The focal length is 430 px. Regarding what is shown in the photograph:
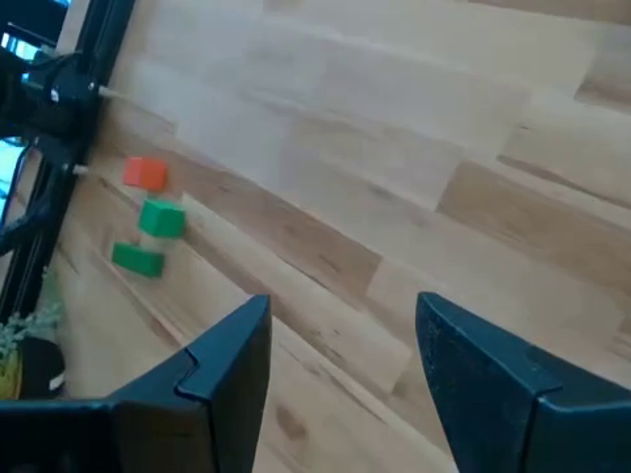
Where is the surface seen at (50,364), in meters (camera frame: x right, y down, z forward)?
(-0.325, 0.157, 0.515)

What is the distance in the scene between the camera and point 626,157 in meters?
0.230

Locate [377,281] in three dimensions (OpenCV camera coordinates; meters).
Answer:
(0.044, 0.032, 0.304)

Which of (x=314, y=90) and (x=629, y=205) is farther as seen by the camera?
(x=314, y=90)

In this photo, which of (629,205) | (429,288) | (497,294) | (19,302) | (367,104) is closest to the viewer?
(629,205)

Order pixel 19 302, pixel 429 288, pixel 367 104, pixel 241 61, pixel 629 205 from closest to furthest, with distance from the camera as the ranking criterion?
pixel 629 205
pixel 429 288
pixel 367 104
pixel 241 61
pixel 19 302

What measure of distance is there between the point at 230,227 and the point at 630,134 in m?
0.299

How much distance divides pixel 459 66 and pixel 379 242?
0.130 meters

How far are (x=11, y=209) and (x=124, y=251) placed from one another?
1.204ft

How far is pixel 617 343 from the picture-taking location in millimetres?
225

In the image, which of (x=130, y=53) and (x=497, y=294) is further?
(x=130, y=53)

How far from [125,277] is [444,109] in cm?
38.0

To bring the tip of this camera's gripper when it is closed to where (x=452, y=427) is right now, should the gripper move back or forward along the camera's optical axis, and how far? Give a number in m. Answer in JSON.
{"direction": "back", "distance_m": 0.023}

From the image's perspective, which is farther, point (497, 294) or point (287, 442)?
point (287, 442)

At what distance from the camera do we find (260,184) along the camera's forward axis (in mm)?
376

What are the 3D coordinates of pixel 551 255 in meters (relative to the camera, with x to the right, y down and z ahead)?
(0.135, 0.011, 0.246)

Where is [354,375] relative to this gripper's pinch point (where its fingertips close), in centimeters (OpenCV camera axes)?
(1.9, 8.1, 19.9)

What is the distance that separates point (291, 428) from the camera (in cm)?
33.3

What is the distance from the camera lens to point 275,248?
0.360m

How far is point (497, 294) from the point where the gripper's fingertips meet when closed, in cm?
18.2

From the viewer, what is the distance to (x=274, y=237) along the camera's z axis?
1.186 feet

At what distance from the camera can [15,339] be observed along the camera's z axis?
50.1 centimetres

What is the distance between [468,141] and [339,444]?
230 mm

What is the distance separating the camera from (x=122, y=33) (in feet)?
1.750

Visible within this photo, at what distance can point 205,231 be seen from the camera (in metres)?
0.410

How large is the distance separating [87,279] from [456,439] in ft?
1.773

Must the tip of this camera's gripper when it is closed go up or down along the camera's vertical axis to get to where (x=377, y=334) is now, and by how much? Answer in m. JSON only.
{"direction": "down", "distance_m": 0.050}
